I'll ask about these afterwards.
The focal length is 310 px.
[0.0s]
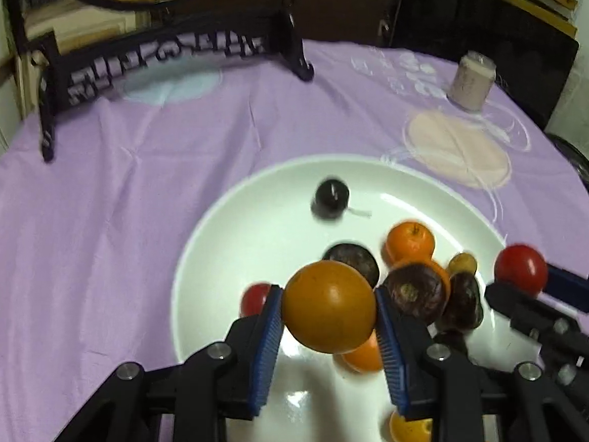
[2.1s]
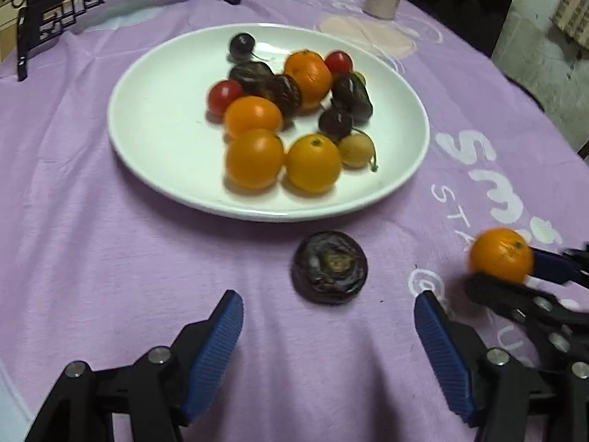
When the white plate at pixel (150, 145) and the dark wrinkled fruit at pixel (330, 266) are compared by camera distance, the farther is the white plate.
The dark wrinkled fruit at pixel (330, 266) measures 4.1 centimeters across.
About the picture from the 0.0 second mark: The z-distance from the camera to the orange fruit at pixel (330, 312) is 9.8 centimeters.
